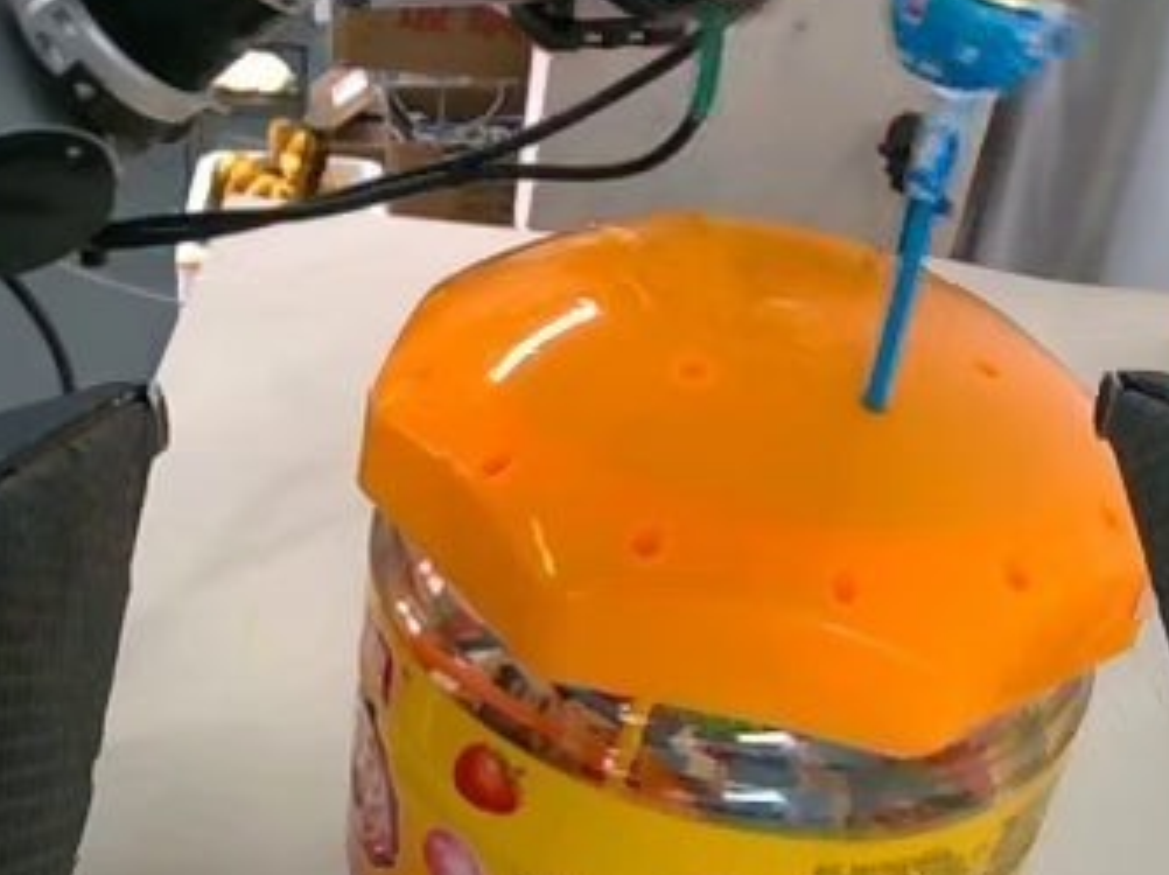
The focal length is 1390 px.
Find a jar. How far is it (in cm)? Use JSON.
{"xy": [729, 652], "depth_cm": 18.8}
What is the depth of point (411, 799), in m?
0.23
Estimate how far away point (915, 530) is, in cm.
19.3
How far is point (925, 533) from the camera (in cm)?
19.4
